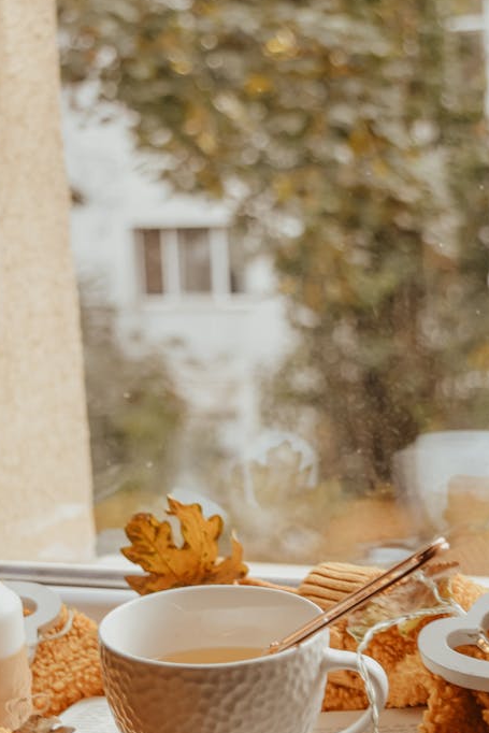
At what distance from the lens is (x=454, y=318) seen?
942 millimetres

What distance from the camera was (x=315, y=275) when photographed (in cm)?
102

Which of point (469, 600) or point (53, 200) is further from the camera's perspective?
point (53, 200)

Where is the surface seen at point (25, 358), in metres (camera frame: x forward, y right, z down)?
(1.13, -0.23, -0.01)

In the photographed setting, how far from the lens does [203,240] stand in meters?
1.07

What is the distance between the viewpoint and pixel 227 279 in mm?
1068

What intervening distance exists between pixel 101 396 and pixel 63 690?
0.37 meters

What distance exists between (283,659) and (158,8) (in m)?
0.73

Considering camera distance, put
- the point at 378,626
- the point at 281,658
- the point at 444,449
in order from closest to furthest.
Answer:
the point at 281,658 < the point at 378,626 < the point at 444,449

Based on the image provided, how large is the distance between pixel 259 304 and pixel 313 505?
0.20m

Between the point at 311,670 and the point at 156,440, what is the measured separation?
50 centimetres

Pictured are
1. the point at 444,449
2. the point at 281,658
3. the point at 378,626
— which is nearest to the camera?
the point at 281,658

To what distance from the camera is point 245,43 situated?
3.47 feet

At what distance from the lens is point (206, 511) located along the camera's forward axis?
86 cm

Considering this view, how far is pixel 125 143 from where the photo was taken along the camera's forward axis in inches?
43.1

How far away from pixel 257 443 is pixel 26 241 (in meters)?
0.32

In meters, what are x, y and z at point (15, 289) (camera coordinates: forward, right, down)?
(1.11, -0.23, -0.08)

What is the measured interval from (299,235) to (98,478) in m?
0.32

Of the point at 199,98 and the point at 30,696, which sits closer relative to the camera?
the point at 30,696

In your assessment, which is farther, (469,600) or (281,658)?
(469,600)

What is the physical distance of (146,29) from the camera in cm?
110

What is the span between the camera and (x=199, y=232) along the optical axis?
1.08m

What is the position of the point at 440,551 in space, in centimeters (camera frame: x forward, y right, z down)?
(66, 12, 12)
